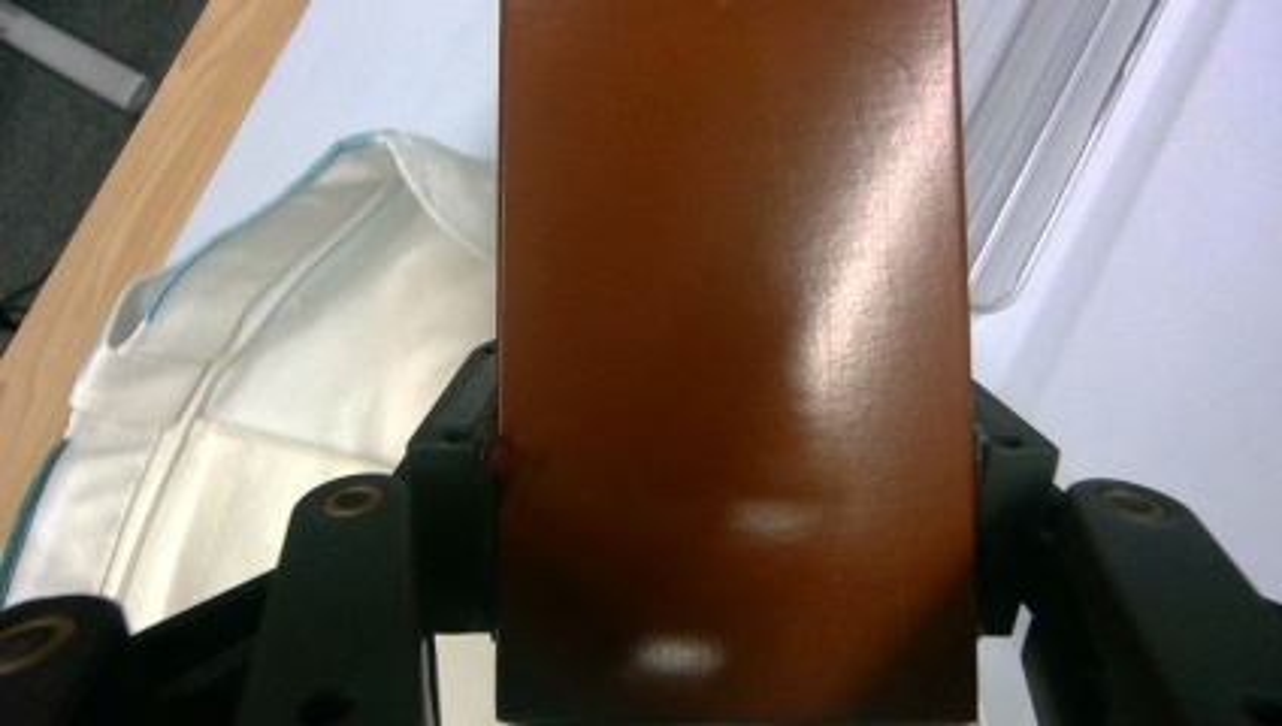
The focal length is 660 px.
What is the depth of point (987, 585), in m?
0.078
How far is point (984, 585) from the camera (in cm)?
7.8
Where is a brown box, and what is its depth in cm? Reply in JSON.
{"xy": [736, 518], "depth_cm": 7.7}
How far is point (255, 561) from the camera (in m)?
0.228
